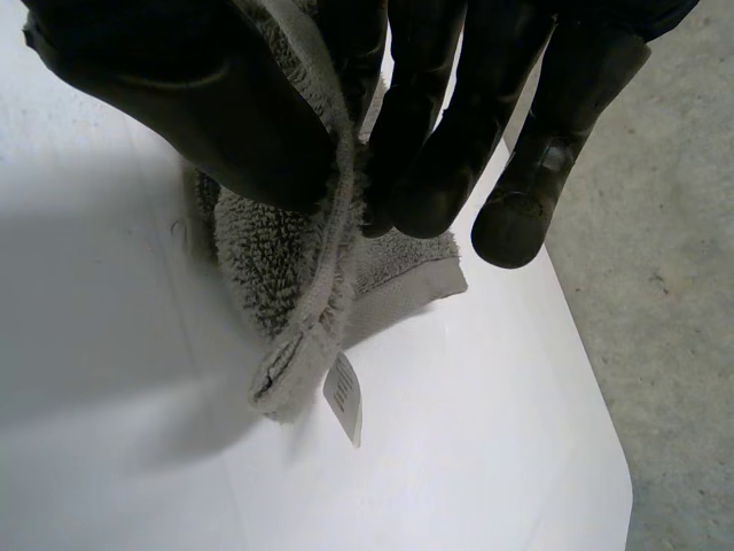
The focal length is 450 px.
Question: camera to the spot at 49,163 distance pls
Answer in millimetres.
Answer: ~129 millimetres.

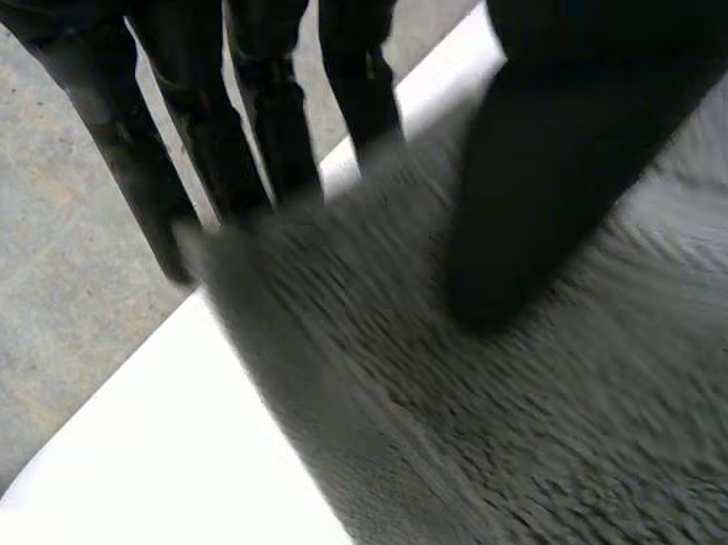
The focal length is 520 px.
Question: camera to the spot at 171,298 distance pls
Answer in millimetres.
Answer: ~493 millimetres.

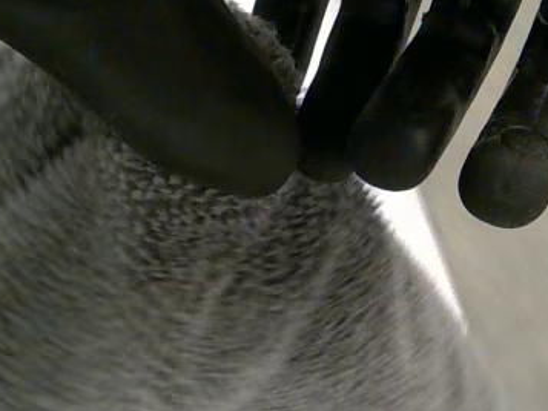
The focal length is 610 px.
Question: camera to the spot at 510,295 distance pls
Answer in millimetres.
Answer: ~621 millimetres.

